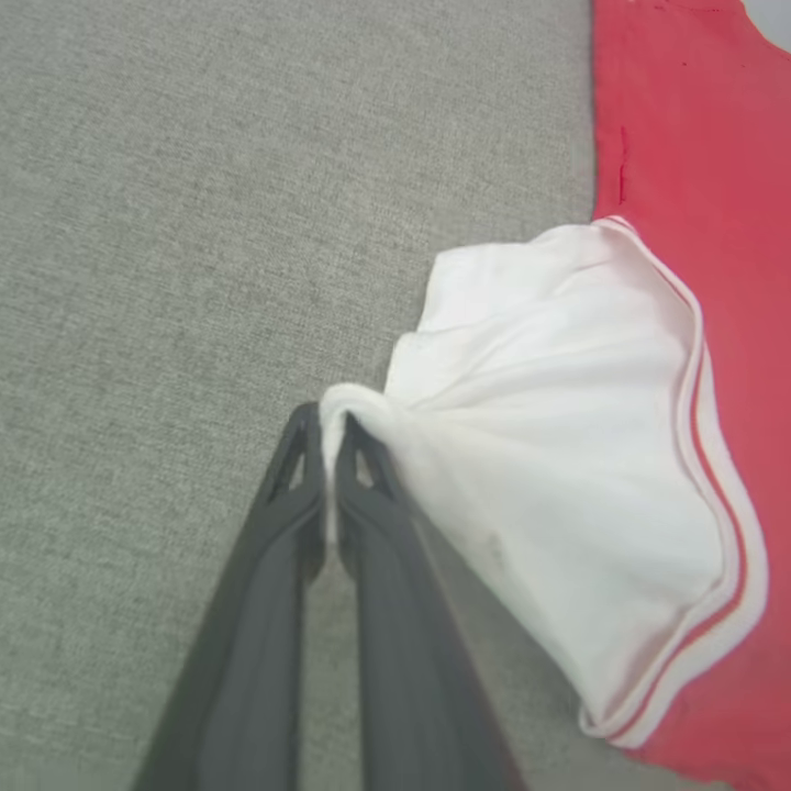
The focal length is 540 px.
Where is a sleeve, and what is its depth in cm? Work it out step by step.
Pixel: (557, 439)
Edge pixels: (425, 298), (730, 594)
Span in the image = √((730 - 425)² + (594 - 298)²) = 425 px
True span ≈ 11.8 cm
Depth = focal length × true span / span in the image = 540 × 11.8 / 425 = 15.0 cm
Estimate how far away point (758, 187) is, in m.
0.242
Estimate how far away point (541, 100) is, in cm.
23.1
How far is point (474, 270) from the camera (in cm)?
17.4
